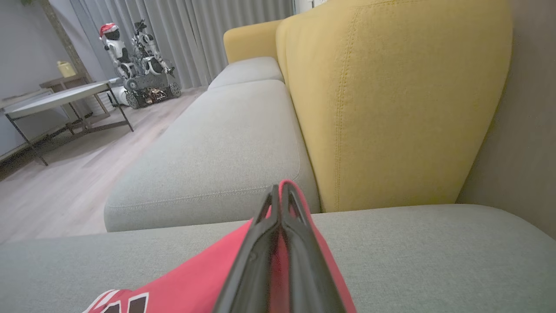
How far is the grey-topped table seen at <56, 98> from me, looking through this camera? Round it. Answer in a sentence.
Answer: I'd estimate 154 centimetres.
Q: distance between the long grey sofa seat seen at <217, 143> and the surface at <70, 296>? Round it. Tell me briefly.
Answer: Estimated: 46 centimetres.
which one is more distant the surface at <450, 239> or the long grey sofa seat seen at <217, 143>
Answer in a sentence.
Answer: The long grey sofa seat seen at <217, 143> sits farther back.
Okay, the surface at <515, 114> versus the surface at <70, 296>: which one's closer to the camera? Tell me briefly.
Answer: The surface at <70, 296>, I think.
What is the direct line distance between the surface at <432, 208> and the grey-topped table seen at <56, 98>? Round it. Answer in a sentence.
Answer: My estimate is 236 centimetres.
Compare the depth of the surface at <53, 74> and the surface at <72, 281>. Which is farther? Tell me briefly.
Answer: Farther: the surface at <53, 74>
What's the straight distance from the surface at <515, 114> over to the surface at <58, 18>? Round it. Tell me briefly.
Answer: Straight line: 421 centimetres.
